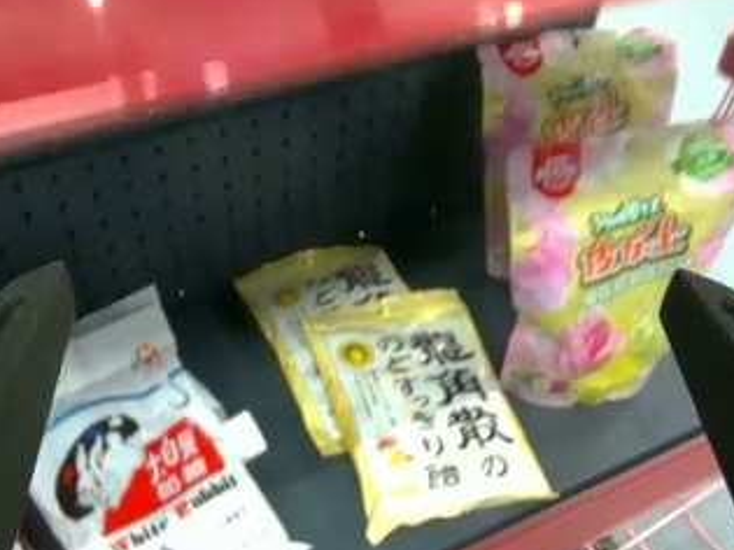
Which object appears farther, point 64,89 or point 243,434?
point 243,434

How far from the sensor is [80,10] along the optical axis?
0.15 meters

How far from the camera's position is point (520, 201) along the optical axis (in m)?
0.49

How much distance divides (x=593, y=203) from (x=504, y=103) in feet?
0.46

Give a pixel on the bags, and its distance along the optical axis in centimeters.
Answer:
(422, 409), 53.8 centimeters

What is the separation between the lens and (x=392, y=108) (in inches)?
24.37

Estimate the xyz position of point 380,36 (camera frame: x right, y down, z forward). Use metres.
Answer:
(0.003, -0.054, 0.179)

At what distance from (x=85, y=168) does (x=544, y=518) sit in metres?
0.40

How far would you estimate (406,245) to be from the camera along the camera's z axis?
26.81 inches

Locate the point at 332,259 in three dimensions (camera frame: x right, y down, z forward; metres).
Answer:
(-0.029, -0.011, 0.655)

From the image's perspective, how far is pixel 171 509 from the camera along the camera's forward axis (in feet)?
1.50

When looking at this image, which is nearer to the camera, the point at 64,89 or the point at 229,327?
the point at 64,89

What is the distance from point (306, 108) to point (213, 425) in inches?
9.60

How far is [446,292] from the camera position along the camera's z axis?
626 mm

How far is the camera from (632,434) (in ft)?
1.87

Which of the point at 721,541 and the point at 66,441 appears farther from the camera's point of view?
the point at 721,541

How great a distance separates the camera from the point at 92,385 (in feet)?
1.65

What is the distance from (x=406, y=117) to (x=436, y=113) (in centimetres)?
2.9
